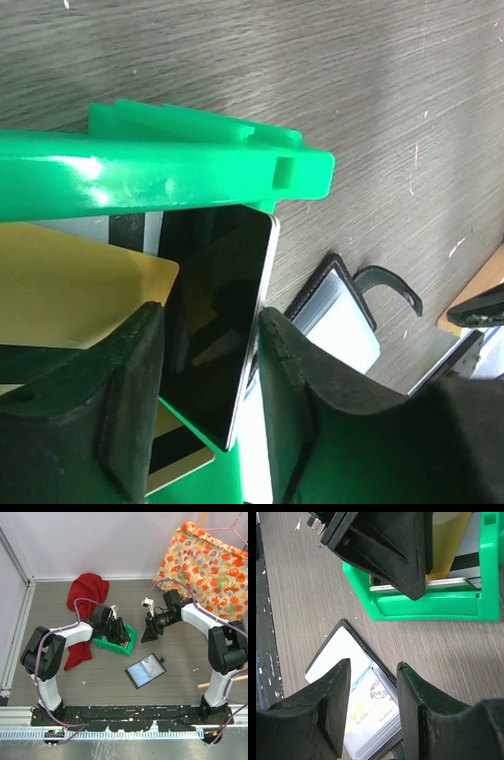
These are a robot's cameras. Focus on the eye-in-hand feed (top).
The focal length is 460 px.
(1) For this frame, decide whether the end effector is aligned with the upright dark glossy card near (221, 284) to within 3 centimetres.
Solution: yep
